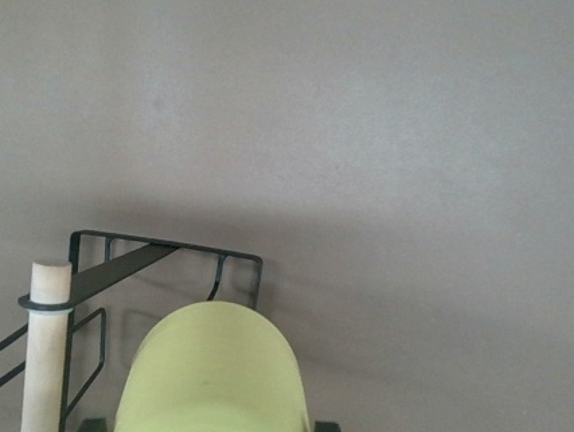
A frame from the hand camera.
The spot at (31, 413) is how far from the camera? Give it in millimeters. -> 181 millimeters.
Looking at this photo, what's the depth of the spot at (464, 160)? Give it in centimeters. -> 33.7 centimeters.
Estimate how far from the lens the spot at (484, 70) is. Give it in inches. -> 13.1 inches.
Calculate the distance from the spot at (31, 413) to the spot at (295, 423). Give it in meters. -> 0.110 meters.
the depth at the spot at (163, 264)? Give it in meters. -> 0.348 meters.
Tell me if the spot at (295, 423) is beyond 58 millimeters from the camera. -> Yes.
